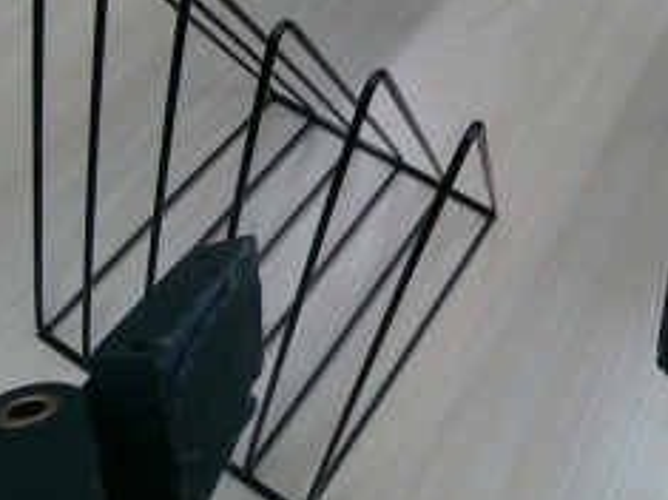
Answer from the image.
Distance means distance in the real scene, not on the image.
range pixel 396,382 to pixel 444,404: 2.7 cm.
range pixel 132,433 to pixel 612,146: 37.9 cm.
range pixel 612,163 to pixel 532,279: 10.3 cm.
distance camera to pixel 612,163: 37.3 cm.
